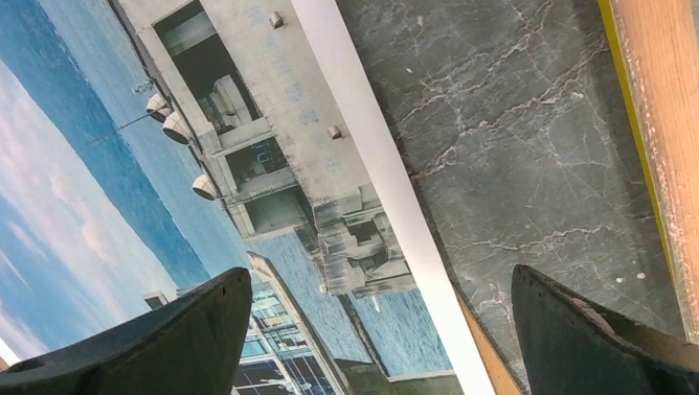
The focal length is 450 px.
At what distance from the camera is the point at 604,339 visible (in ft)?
0.27

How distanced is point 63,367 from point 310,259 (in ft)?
0.41

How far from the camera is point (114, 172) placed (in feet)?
0.68

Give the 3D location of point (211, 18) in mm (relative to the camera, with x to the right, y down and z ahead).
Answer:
(-47, -62, 163)

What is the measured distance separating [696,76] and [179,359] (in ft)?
0.52

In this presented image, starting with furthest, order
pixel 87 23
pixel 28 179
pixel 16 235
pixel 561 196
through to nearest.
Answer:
1. pixel 16 235
2. pixel 28 179
3. pixel 87 23
4. pixel 561 196

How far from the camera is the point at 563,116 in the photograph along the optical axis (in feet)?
0.47

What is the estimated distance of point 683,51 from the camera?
124mm

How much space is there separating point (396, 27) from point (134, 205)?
0.465 ft

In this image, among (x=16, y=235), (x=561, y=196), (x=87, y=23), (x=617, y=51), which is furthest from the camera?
(x=16, y=235)

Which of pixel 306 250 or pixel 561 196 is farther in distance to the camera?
pixel 306 250

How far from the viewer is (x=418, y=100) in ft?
0.51

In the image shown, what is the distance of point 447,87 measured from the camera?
0.494 ft

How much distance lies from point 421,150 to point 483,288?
0.207ft

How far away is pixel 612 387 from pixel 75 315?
0.28m

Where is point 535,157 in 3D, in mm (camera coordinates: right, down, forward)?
(63, -14, 151)

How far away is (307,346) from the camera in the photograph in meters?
0.22

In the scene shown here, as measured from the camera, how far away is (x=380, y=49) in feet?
0.50

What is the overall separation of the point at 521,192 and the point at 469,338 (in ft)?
0.22

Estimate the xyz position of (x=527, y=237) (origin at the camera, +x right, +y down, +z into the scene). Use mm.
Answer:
(67, 15, 163)

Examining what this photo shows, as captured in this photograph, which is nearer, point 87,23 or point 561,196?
point 561,196

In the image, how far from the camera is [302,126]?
169 mm

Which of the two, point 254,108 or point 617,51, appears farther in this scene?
point 254,108
